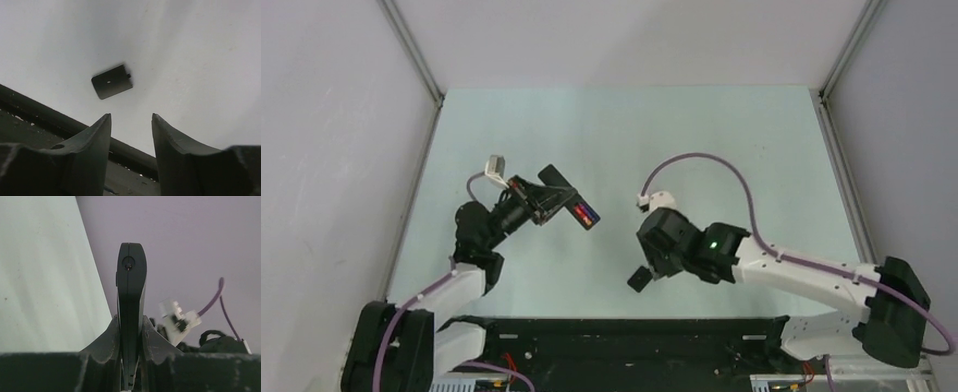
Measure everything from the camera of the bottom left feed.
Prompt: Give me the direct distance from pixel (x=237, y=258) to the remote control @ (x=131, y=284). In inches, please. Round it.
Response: 33in.

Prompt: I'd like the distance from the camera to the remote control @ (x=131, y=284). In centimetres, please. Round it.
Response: 9cm.

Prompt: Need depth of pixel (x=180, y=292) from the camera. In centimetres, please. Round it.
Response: 84cm.

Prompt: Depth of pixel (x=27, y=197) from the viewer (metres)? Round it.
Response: 0.44m.

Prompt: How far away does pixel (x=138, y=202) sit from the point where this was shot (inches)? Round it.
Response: 32in.

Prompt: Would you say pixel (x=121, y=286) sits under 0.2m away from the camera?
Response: Yes.

